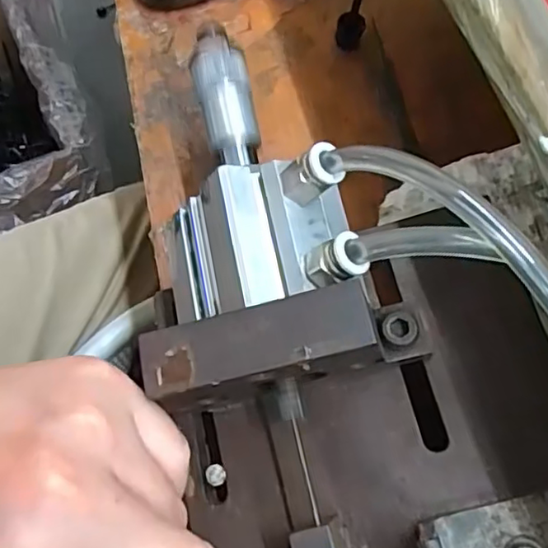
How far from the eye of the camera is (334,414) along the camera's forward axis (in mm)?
244

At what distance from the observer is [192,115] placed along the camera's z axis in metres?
0.320

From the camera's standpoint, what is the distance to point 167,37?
13.17 inches

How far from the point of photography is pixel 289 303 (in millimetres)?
184

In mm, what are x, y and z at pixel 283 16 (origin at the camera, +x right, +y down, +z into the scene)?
(5, -152, 343)

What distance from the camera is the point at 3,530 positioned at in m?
0.145

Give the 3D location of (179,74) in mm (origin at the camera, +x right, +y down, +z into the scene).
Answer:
(-53, -112, 327)

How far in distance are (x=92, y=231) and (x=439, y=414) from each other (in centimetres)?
31.1

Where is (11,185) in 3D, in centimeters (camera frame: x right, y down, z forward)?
(-25.5, -8.8, 57.2)

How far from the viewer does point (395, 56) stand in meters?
0.347

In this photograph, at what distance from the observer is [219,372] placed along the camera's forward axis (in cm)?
18.2

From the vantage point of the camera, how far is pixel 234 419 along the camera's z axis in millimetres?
250

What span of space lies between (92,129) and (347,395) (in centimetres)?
46.5

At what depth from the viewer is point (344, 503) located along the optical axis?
0.235 meters
